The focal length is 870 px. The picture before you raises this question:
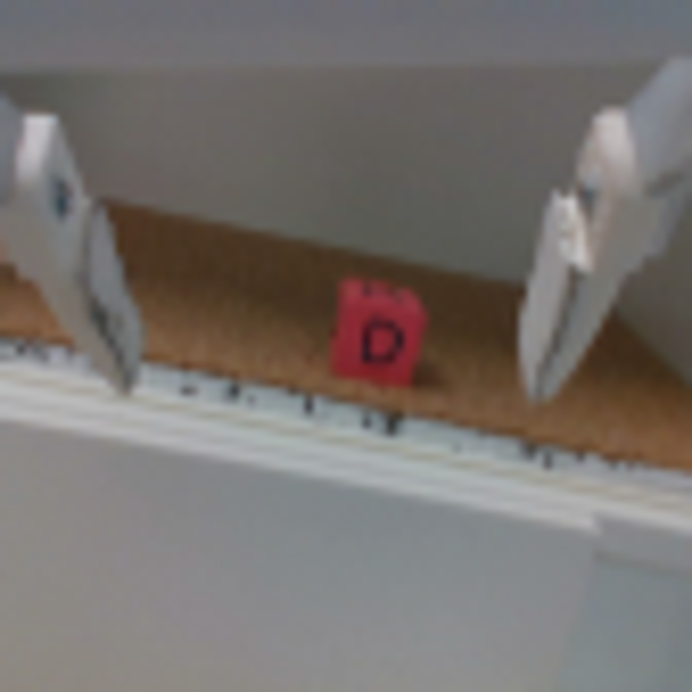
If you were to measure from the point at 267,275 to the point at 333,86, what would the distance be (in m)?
0.182

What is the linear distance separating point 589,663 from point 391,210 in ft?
1.257

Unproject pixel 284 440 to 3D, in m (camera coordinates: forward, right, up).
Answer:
(0.332, -0.027, -0.036)

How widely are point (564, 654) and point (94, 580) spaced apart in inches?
6.94

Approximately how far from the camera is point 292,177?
2.094ft

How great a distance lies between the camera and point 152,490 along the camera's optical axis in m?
0.309

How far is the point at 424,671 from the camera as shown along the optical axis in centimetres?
32.7

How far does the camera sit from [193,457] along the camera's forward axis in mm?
309

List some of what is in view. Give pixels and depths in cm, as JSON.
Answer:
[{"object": "pink block", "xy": [383, 333], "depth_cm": 36.5}]

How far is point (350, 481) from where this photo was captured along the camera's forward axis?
0.312 meters

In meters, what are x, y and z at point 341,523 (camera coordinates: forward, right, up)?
(0.314, -0.005, -0.064)

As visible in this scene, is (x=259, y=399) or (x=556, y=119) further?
(x=556, y=119)

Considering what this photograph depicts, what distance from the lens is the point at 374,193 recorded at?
2.108 ft

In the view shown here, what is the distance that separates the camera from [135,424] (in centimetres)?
31.8

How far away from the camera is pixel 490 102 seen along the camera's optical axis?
625 mm

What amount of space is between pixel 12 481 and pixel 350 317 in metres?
0.144

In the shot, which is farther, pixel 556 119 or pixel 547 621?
pixel 556 119

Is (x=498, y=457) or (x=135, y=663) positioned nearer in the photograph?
(x=135, y=663)
